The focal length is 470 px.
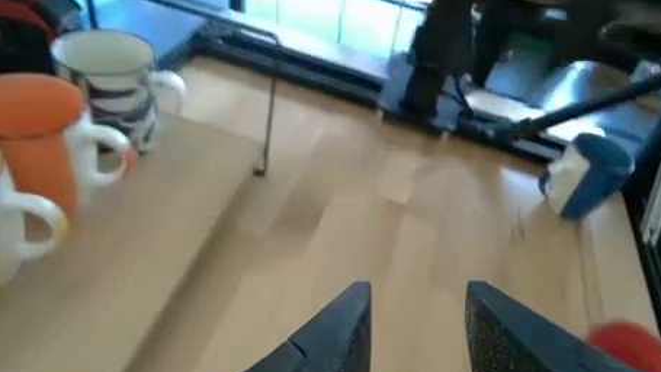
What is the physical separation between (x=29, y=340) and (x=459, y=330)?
0.374 m

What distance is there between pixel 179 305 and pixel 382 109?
427mm

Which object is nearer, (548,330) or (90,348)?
(548,330)

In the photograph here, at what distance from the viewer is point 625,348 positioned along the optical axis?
1.254 feet

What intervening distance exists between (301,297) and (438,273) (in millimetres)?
161

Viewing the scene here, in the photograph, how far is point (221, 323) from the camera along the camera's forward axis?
0.437m

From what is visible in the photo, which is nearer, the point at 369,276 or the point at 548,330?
the point at 548,330

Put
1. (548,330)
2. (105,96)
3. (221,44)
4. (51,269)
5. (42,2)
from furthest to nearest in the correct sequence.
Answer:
(42,2) → (221,44) → (105,96) → (51,269) → (548,330)

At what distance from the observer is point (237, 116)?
67.5 centimetres

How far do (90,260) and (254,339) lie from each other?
0.508 feet

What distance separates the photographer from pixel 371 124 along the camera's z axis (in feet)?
2.365

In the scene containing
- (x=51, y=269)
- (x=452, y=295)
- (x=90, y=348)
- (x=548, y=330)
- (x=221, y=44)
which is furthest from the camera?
(x=221, y=44)

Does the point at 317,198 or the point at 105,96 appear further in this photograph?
the point at 317,198

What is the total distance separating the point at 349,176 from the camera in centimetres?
62.2

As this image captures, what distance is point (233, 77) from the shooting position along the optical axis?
2.442 feet

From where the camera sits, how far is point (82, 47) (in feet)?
1.508

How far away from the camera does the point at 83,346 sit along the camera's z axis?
1.172 feet

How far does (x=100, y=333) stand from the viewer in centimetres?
36.7

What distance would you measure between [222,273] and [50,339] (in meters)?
0.159

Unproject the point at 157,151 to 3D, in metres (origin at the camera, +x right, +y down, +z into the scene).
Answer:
(-0.184, -0.036, 0.525)

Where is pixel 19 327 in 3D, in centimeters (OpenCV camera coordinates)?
(-22.9, 10.5, 36.0)

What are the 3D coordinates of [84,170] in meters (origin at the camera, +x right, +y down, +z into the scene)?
(-0.205, -0.012, 0.416)

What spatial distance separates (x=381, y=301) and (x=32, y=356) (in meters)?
0.299
